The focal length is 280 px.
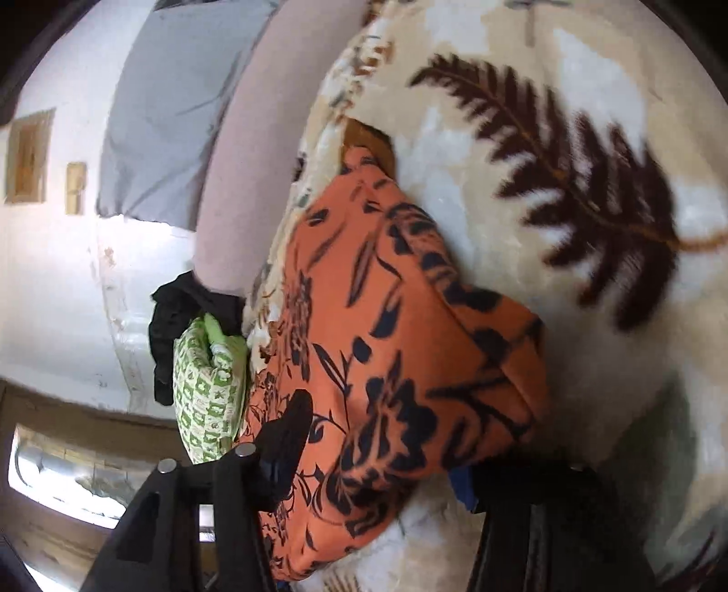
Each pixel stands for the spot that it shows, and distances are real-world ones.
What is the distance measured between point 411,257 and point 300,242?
11.9 cm

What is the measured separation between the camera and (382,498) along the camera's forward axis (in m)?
0.11

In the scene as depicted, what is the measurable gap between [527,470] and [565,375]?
0.109 feet

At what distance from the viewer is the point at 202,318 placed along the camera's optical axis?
0.59m

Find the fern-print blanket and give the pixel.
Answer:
(569, 114)

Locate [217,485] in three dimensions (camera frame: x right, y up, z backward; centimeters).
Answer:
(-4.3, -4.7, -6.1)

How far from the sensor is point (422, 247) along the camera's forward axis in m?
0.11

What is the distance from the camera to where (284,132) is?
341 millimetres

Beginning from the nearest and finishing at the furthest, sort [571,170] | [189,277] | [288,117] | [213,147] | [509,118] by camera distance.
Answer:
[571,170]
[509,118]
[288,117]
[213,147]
[189,277]

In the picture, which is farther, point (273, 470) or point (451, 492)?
point (451, 492)

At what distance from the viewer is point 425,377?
0.270 ft

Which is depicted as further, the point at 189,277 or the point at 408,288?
the point at 189,277

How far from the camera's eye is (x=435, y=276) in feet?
0.31

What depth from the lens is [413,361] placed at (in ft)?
0.29

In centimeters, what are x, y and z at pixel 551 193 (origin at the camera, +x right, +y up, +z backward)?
(6.6, 4.6, -7.8)

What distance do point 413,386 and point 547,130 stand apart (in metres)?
0.11

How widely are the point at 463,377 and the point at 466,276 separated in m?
0.06

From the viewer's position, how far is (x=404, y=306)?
0.10 m
